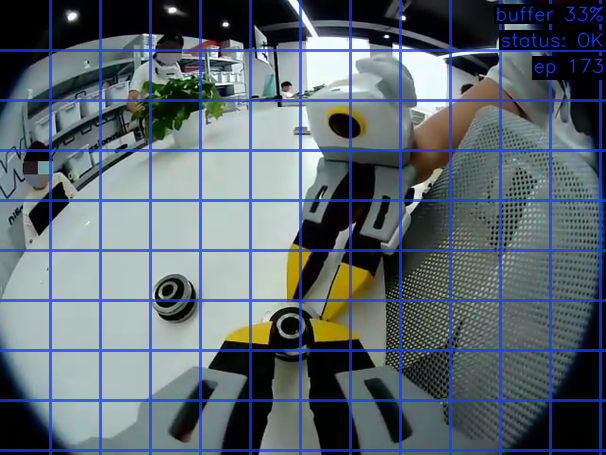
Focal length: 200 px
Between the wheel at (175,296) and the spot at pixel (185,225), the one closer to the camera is the wheel at (175,296).
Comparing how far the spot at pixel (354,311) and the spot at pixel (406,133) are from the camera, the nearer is the spot at pixel (406,133).
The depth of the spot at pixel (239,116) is 121.2 cm.
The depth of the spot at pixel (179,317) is 13.5 cm.
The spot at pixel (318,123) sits 13.0 cm from the camera.
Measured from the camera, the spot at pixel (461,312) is 10.3 cm away.
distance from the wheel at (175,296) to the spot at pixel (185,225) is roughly 13.7 cm
